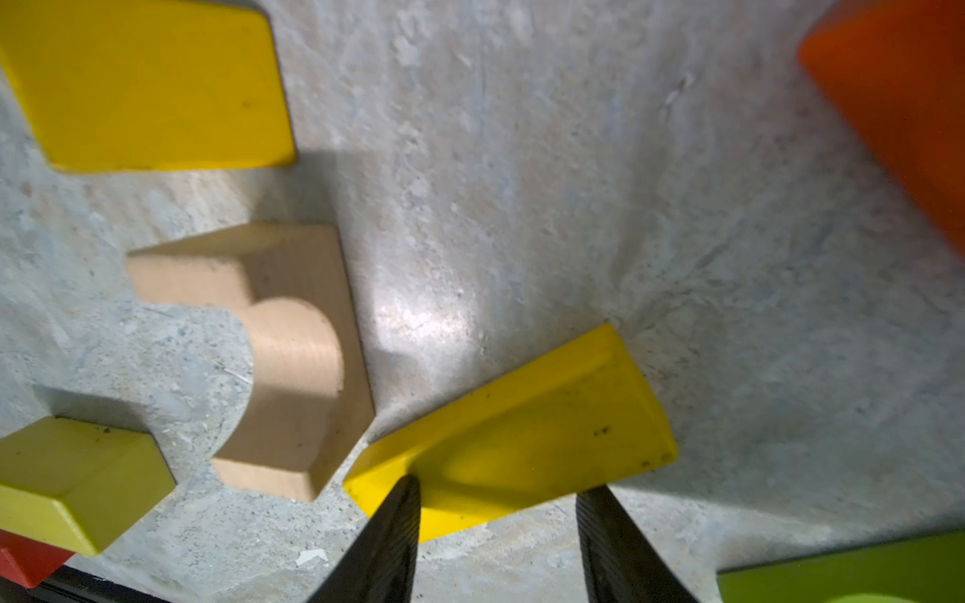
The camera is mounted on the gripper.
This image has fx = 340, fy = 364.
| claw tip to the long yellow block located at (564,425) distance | 3 cm |
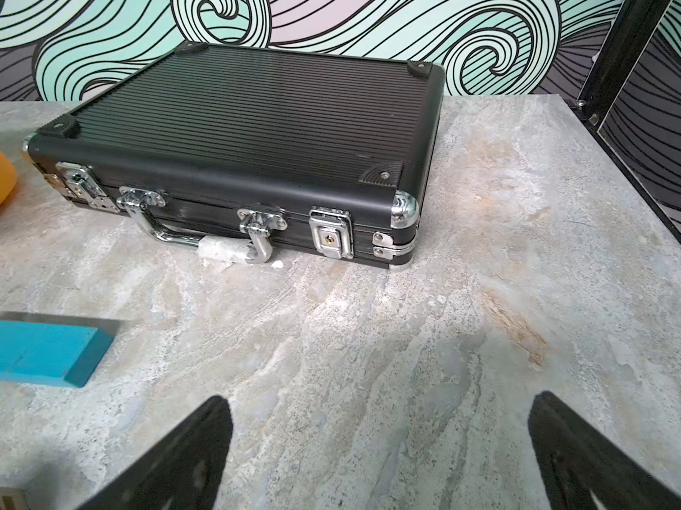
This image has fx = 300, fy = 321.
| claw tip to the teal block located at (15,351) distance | 22 cm |
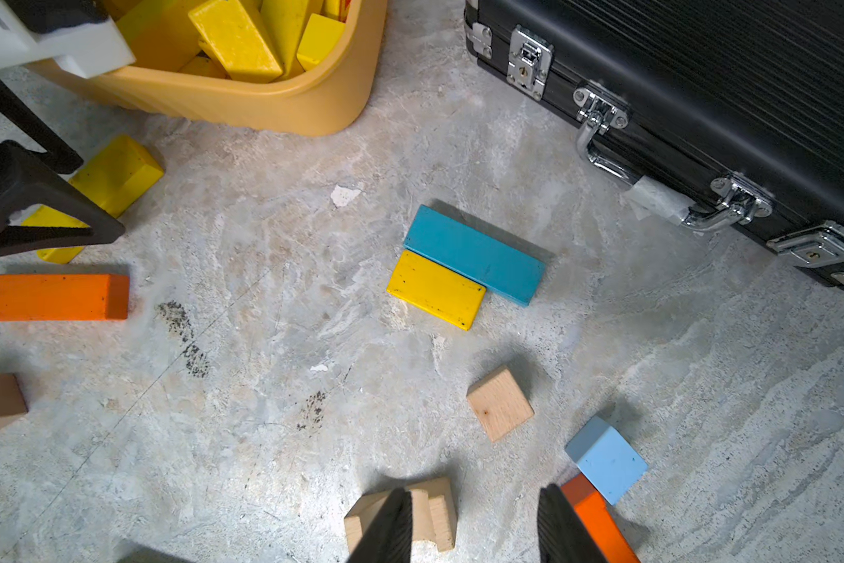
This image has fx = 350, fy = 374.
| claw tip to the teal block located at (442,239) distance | 16 cm |
